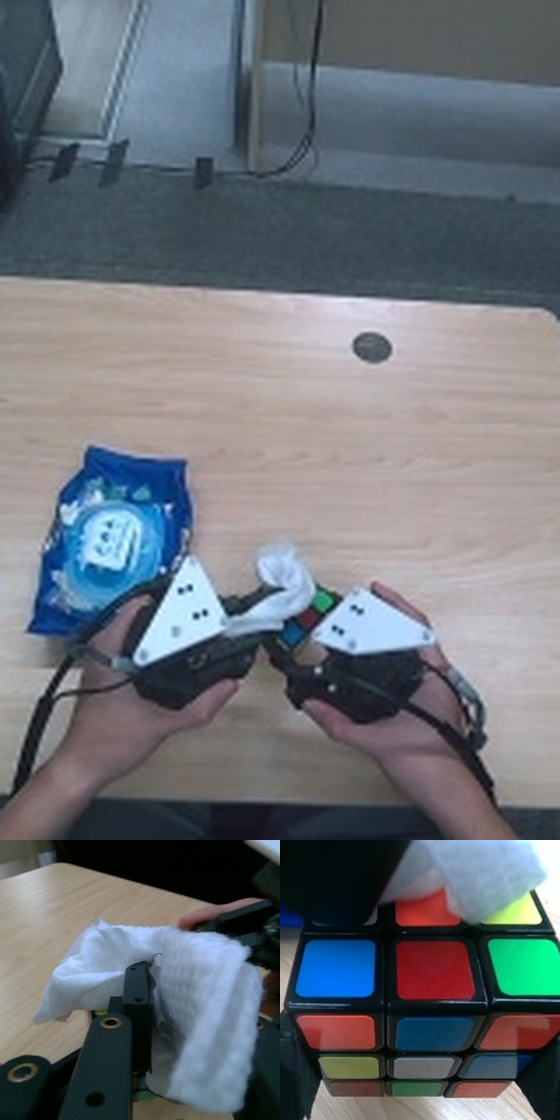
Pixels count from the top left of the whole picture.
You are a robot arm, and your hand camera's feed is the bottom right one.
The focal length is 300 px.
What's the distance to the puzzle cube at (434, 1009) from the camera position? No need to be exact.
The puzzle cube at (434, 1009) sits about 6 cm away.

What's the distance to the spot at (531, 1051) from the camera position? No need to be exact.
The spot at (531, 1051) sits about 8 cm away.

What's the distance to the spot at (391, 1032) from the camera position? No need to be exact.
The spot at (391, 1032) sits about 7 cm away.

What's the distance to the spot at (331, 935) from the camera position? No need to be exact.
The spot at (331, 935) sits about 7 cm away.

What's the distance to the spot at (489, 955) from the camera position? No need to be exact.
The spot at (489, 955) sits about 7 cm away.

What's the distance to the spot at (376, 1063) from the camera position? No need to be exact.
The spot at (376, 1063) sits about 8 cm away.

